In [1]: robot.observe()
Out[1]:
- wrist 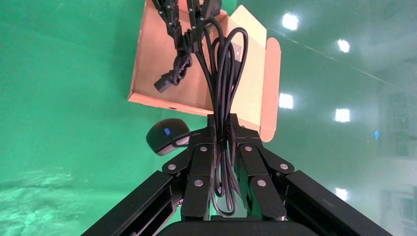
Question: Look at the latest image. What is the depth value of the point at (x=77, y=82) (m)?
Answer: Roughly 0.365 metres from the viewpoint.

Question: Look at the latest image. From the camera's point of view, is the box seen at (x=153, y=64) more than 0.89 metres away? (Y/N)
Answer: N.

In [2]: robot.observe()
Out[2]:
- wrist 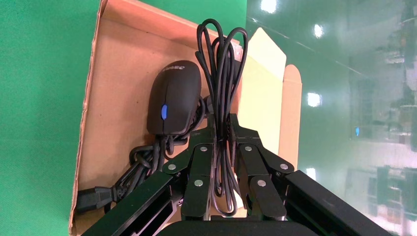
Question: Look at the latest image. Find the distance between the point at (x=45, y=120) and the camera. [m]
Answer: I'd say 0.206 metres.

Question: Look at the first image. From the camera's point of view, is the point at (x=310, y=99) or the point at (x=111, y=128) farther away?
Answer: The point at (x=310, y=99) is further away.

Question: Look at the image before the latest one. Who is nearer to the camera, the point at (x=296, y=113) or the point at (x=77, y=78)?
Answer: It's the point at (x=77, y=78).

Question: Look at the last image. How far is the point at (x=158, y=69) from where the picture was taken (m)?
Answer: Roughly 0.271 metres.

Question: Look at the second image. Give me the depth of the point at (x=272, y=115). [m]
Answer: The depth is 0.399 metres.

